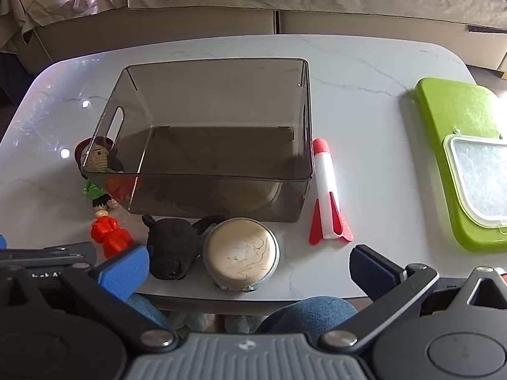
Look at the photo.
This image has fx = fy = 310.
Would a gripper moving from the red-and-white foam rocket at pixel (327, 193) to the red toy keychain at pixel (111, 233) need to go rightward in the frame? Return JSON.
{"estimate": "no"}
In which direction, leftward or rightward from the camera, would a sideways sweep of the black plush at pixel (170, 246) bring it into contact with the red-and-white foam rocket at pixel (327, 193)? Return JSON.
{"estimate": "rightward"}
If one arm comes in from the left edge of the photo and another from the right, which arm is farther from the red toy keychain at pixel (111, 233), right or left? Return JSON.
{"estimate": "right"}
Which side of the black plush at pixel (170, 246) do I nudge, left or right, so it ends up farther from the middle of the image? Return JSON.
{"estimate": "right"}
